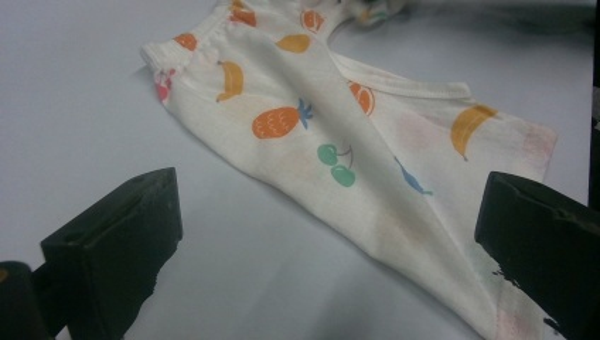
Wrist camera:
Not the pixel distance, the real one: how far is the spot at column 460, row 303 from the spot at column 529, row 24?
0.308 meters.
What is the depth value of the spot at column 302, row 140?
0.189 meters.
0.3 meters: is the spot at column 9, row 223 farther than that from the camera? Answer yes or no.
No.
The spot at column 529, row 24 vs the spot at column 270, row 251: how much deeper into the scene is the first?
0.157 meters.
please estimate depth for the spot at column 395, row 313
0.135 meters.
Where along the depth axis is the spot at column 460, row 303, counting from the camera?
0.138 meters.
